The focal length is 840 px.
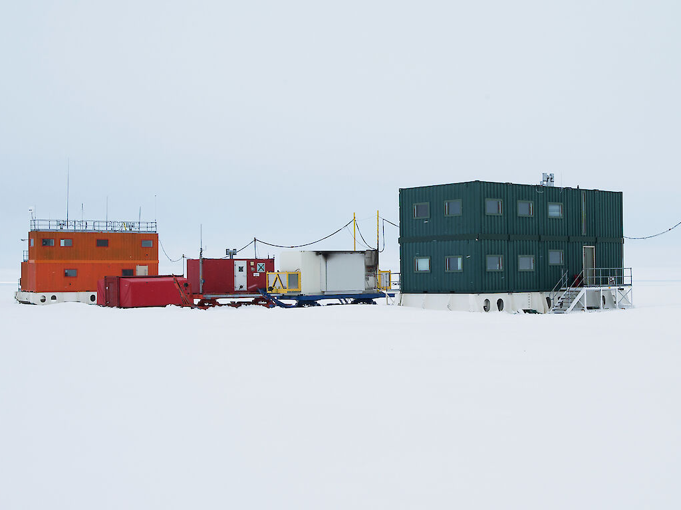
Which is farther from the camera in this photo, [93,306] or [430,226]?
[93,306]

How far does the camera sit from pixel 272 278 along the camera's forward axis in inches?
1707

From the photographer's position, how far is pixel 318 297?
43463 mm

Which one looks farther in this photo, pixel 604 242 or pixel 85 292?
pixel 85 292

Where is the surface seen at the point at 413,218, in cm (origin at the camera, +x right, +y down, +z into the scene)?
(342, -172, 3917)

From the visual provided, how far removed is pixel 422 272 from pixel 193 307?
41.4 feet

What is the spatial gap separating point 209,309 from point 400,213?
1080cm

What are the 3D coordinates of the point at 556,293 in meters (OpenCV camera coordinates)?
(10.01, 1.80, 38.34)

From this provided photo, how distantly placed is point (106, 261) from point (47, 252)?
137 inches

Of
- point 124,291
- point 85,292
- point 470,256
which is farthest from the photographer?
point 85,292

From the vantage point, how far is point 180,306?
4565 cm

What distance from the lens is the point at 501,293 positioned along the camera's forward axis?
1438 inches

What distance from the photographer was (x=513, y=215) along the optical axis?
37.4 metres

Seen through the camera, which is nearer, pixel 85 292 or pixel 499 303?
pixel 499 303

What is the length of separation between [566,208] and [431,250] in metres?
6.92

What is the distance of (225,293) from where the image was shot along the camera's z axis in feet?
158

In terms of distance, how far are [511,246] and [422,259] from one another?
4.21 m

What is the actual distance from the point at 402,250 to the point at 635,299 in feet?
65.6

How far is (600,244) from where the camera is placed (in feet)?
132

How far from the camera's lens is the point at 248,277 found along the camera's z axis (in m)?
48.8

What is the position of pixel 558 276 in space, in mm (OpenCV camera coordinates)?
(10184, 1014, 38760)

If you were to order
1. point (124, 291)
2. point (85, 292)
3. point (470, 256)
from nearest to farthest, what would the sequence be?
point (470, 256), point (124, 291), point (85, 292)

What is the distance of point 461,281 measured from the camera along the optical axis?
36433 millimetres
